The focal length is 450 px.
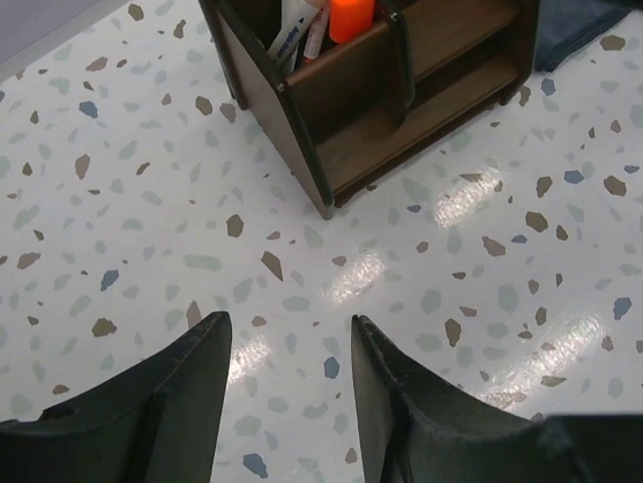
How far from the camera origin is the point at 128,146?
385 mm

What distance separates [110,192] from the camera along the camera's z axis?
0.376 metres

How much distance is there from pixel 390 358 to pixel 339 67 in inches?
8.13

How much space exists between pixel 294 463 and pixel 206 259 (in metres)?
0.169

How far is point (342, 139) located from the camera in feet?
1.080

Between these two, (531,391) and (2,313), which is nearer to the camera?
(531,391)

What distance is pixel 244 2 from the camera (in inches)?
10.69

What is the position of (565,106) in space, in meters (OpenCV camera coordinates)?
(0.204, -0.113, 0.379)

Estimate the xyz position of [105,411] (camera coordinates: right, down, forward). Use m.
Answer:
(-0.035, 0.028, 0.071)

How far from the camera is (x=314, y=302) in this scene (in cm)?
35.0

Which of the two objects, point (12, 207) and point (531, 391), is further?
point (12, 207)

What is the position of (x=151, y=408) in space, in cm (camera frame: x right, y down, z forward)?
(-2.9, 2.8, 7.5)

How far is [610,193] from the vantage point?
0.362 meters

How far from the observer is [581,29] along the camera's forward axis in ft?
1.255

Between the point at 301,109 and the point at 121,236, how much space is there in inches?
7.57

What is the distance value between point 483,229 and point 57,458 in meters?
0.351

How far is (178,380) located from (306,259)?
0.270 meters

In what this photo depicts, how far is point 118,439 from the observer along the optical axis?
6.1cm

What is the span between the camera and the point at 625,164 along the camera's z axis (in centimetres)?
36.7

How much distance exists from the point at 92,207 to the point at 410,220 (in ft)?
0.865

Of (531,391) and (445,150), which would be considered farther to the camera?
(445,150)
